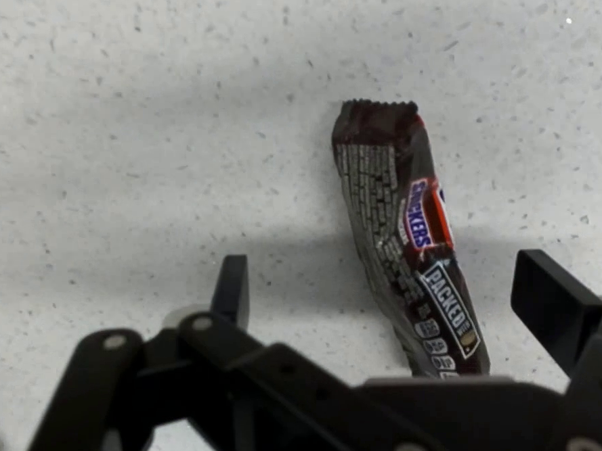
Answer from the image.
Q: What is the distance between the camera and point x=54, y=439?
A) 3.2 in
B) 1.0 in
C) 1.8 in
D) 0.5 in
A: A
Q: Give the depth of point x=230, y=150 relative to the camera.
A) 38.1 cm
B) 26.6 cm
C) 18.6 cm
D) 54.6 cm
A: C
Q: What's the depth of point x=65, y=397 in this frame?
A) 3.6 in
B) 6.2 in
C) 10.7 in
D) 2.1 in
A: A
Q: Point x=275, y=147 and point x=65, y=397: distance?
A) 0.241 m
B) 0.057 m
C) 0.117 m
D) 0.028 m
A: C
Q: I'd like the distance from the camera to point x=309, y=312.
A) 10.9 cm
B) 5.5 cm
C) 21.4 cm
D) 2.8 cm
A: C
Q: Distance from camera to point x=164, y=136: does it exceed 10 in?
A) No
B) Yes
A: A
